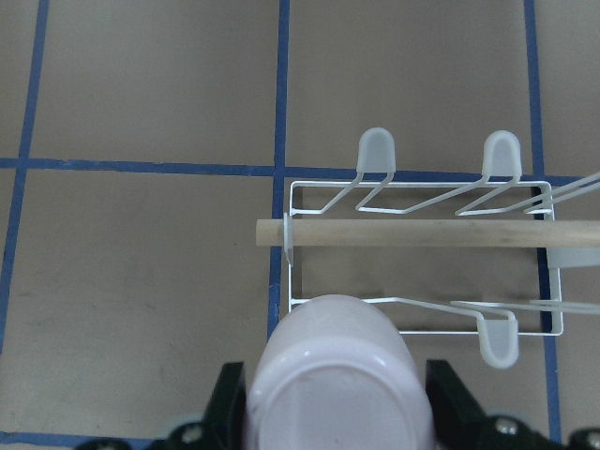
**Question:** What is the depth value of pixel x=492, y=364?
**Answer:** 22.2 centimeters.

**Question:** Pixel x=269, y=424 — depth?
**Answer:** 13.3 centimeters.

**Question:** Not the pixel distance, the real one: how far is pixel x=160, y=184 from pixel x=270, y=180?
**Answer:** 10.0 centimeters.

